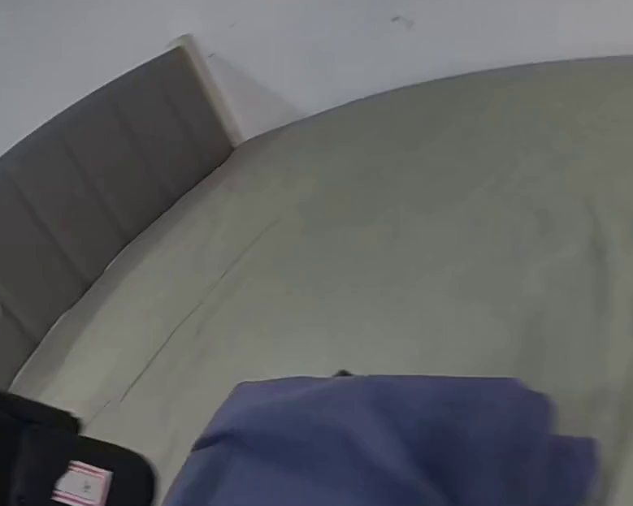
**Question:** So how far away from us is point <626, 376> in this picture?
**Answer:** 20.9 centimetres

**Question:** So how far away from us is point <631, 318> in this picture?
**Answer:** 24.2 centimetres

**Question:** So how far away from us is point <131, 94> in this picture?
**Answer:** 111.7 centimetres

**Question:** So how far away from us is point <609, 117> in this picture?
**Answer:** 52.4 centimetres

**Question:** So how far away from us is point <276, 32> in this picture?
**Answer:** 119.9 centimetres

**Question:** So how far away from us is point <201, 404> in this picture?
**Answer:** 38.3 centimetres

